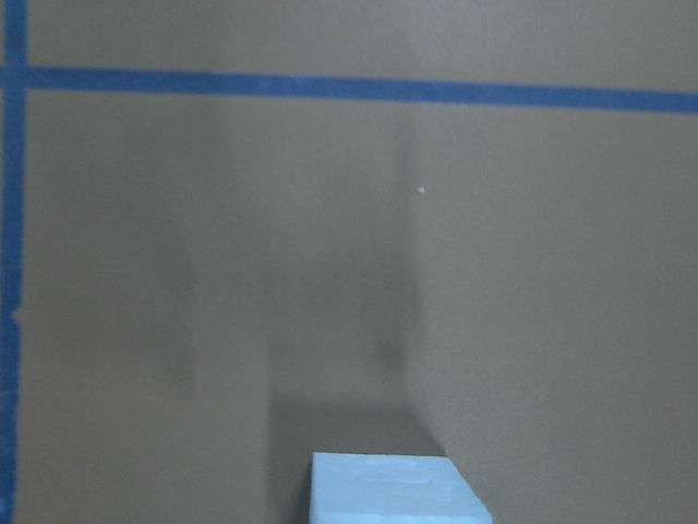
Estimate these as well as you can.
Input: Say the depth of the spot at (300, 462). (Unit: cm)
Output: Its depth is about 23.8 centimeters.
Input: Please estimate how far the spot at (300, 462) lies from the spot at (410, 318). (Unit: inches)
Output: Approximately 3.2 inches.
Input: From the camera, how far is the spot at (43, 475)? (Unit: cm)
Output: 23.0 centimeters or so.
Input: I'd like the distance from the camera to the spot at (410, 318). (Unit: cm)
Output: Roughly 24.2 centimeters.
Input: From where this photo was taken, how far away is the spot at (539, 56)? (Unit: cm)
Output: Somewhere near 24.8 centimeters.
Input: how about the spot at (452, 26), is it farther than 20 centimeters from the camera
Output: Yes.
